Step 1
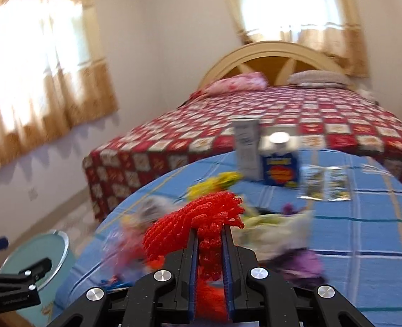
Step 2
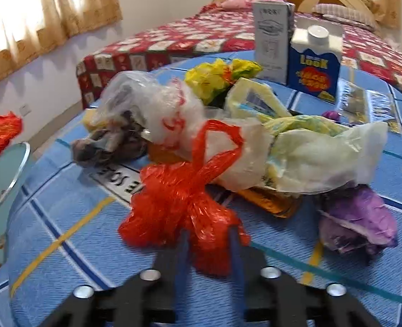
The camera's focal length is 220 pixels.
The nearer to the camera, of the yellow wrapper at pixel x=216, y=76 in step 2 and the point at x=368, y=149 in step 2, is the point at x=368, y=149 in step 2.
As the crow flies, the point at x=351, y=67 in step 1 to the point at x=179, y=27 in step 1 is 222 centimetres.
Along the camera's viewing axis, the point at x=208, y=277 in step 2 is 12 centimetres out.
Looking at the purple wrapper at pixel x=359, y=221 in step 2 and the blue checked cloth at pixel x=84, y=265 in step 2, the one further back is the blue checked cloth.
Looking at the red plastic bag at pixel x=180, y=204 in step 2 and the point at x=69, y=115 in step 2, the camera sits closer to the red plastic bag at pixel x=180, y=204 in step 2.
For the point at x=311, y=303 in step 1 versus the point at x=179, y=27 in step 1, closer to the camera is the point at x=311, y=303 in step 1.
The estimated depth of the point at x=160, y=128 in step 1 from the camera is 124 centimetres.
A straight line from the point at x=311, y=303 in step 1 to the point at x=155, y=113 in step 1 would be 304 centimetres long.
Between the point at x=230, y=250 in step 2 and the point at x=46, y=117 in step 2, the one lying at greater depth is the point at x=46, y=117 in step 2.
